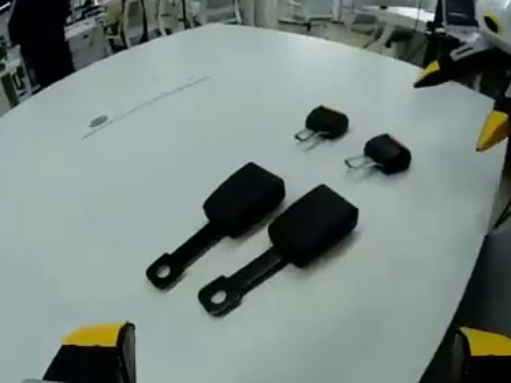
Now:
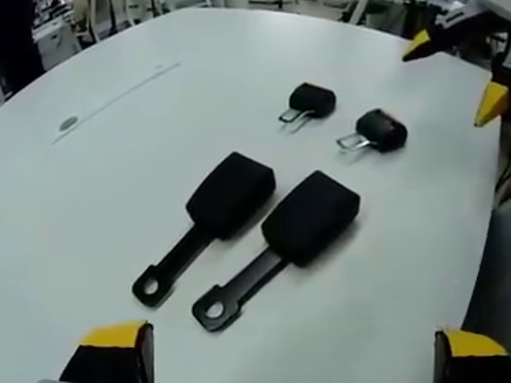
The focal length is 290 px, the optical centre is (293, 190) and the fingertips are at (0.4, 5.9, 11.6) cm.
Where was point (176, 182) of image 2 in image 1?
[196, 185]
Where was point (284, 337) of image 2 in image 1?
[280, 326]
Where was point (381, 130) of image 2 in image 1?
[388, 154]
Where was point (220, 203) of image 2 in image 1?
[234, 205]
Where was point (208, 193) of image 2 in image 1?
[223, 196]
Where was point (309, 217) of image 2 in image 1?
[311, 224]
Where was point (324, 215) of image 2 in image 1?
[325, 223]
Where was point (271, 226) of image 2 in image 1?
[276, 229]
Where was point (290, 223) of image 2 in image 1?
[294, 228]
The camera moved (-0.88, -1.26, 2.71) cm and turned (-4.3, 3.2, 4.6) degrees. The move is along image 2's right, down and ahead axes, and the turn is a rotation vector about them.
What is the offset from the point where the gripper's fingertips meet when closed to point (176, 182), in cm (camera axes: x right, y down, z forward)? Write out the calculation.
Match in image 1: (196, 185)
Lens distortion: too large to triangulate
Depth by eye ≈ 28.8 cm
Right of the camera ≈ -12.2 cm
Down from the camera ≈ -0.8 cm
From the fingertips = (right, down, depth) - fingertips = (-12.2, -0.8, 28.8) - (0.4, 5.9, 11.6) = (-12.6, -6.7, 17.2) cm
If I closed now, would that point be between the fingertips? no
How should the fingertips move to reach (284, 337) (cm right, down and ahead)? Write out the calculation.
Match in image 1: (280, 326)
Lens distortion: noticeable, but triangulation still works here
With the camera's turn undone = (280, 326) rotated by (4.3, -3.2, -4.6) degrees = (274, 302)
Parallax in y = 302 - 337 = -35 px
Pixels from centre = 302 - 190 = 112 px
Depth = (focal length × move down - pixels from centre × move ahead) / parallax = (290 × (-1.26) - 112 × 2.71) / (-35) = (-365.4 - 303.52) / (-35) = -668.92 / (-35) = 19.1 cm
Right of the camera ≈ -0.6 cm
Down from the camera ≈ 10.6 cm
From the fingertips = (right, down, depth) - fingertips = (-0.6, 10.6, 19.1) - (0.4, 5.9, 11.6) = (-1.0, 4.7, 7.5) cm
If I closed now, would that point be between the fingertips? no
